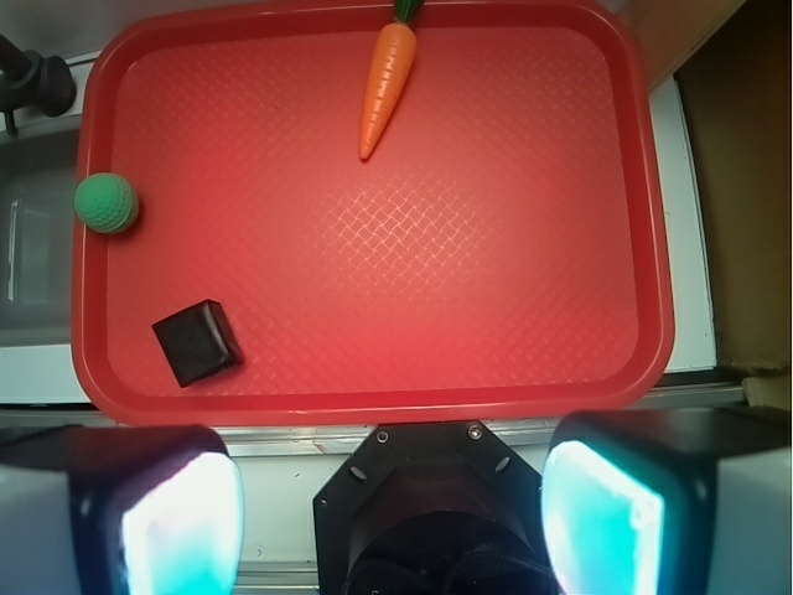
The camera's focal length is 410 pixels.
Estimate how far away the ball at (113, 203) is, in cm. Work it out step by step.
True span ≈ 4.2 cm
Edge pixels: (74, 203), (138, 203)
Apparent span = 138 − 74 = 64 px
Depth = focal length × true span ÷ apparent span = 410 × 4.2 ÷ 64 = 26.9 cm
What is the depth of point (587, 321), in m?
0.278
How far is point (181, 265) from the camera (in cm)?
29.1
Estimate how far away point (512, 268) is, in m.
0.283
